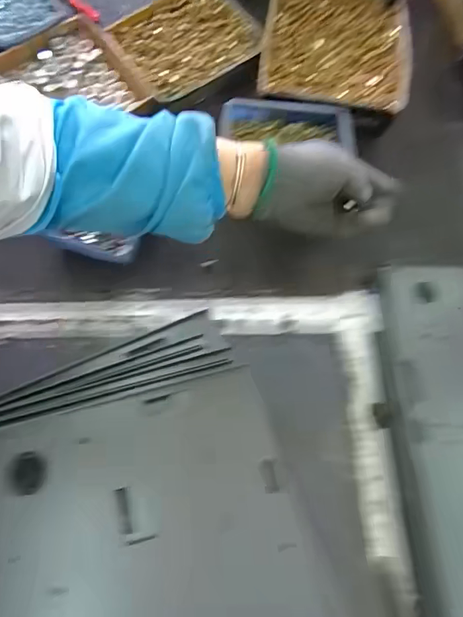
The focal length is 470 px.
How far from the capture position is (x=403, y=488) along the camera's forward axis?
0.516 metres

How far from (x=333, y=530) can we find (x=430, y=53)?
2.169 ft

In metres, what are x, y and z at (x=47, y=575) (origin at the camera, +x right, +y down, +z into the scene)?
(-0.190, 0.260, 0.520)

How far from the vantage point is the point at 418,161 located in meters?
0.638

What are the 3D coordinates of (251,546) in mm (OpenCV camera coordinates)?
(14, 225, 531)

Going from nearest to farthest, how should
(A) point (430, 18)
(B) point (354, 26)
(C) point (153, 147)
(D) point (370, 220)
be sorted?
(C) point (153, 147) < (D) point (370, 220) < (B) point (354, 26) < (A) point (430, 18)

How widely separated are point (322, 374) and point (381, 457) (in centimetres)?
9.1

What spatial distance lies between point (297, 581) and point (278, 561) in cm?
2.2

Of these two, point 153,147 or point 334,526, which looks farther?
point 334,526

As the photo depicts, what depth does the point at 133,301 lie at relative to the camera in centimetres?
51.1

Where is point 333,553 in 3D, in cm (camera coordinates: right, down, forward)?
(9.0, 21.9, 51.4)

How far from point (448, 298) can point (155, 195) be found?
0.344 metres

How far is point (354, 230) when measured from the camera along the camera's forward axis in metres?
0.455

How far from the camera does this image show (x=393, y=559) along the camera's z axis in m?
0.503

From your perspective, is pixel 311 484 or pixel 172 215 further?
pixel 311 484

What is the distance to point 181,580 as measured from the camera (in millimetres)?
528

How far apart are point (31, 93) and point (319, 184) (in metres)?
0.250

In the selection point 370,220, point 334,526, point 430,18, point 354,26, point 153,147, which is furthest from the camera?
point 430,18

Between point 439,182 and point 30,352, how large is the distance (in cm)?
54.7

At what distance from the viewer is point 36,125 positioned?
31.0cm

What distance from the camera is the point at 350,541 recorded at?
1.678ft

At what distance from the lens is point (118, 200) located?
367mm

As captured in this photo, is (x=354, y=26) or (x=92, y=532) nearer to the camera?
(x=92, y=532)
